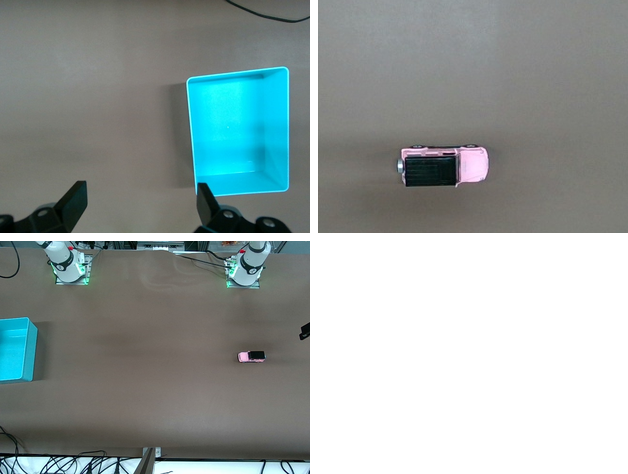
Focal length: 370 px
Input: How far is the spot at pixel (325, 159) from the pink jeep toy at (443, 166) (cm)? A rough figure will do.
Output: 18
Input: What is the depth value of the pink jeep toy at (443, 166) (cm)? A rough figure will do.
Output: 50
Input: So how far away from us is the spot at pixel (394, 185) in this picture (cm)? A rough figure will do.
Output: 54
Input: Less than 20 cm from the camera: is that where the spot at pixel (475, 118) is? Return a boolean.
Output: False
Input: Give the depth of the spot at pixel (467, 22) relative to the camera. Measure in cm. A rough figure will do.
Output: 53
